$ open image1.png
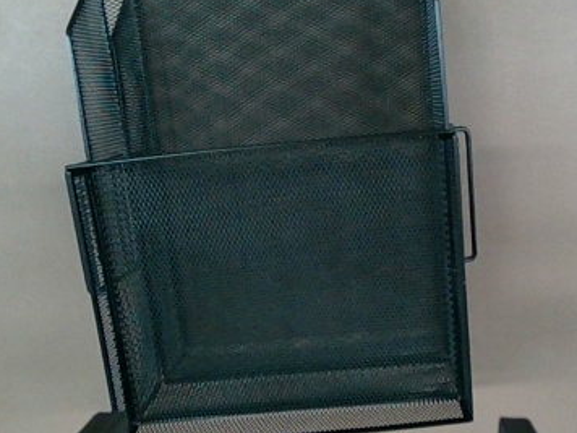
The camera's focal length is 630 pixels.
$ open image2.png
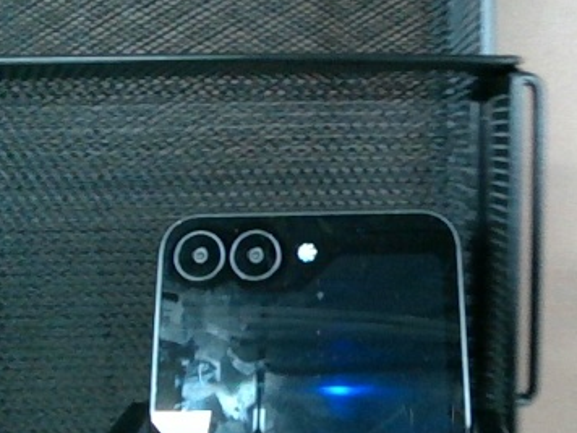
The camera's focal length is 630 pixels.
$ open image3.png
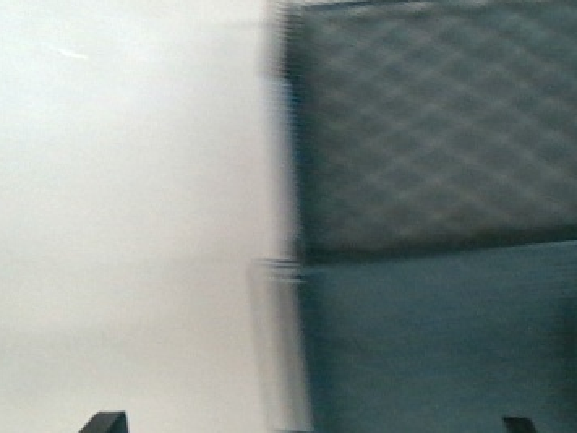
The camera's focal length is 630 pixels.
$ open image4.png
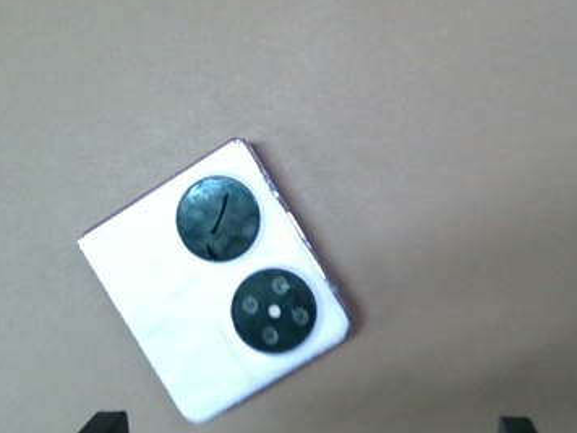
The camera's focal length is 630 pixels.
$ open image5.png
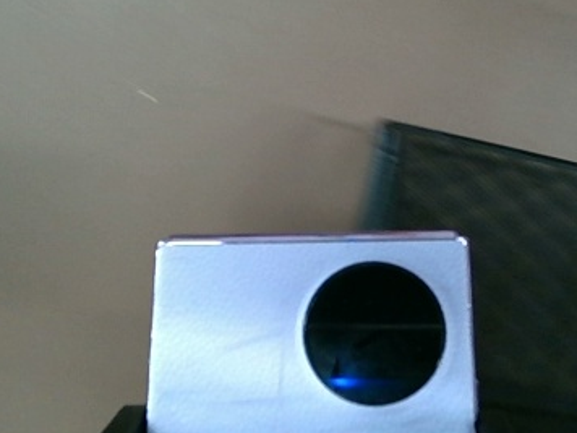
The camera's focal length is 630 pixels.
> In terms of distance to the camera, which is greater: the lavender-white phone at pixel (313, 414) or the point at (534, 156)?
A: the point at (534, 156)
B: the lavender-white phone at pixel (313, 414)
A
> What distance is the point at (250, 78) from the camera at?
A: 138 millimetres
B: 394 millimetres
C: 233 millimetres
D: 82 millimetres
B
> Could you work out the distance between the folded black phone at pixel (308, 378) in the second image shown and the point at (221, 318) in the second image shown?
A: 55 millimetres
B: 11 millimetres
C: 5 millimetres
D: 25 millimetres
D
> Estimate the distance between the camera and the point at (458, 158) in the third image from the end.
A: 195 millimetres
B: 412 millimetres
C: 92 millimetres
B
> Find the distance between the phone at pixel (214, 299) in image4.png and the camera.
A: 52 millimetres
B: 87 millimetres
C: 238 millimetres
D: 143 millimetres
C
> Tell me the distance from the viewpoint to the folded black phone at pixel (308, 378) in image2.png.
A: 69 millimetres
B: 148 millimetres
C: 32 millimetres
B
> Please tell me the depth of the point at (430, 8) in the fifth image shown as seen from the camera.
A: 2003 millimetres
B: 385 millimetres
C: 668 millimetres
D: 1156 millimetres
B
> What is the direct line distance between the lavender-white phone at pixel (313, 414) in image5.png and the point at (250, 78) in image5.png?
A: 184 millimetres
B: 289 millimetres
B
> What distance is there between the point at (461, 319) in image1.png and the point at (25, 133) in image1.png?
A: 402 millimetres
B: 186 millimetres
A
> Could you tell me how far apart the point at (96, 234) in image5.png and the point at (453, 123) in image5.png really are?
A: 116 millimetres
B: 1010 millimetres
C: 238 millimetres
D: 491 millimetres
C
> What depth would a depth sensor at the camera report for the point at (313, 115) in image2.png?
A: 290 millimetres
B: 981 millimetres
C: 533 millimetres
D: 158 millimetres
A
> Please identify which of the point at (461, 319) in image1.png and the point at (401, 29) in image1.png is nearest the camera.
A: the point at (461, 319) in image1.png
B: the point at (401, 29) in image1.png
A
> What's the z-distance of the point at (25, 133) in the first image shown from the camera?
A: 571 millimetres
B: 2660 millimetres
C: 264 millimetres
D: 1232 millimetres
A
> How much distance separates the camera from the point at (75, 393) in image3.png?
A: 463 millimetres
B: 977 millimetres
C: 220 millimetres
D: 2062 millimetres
A
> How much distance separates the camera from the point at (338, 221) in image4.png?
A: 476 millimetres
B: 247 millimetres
B
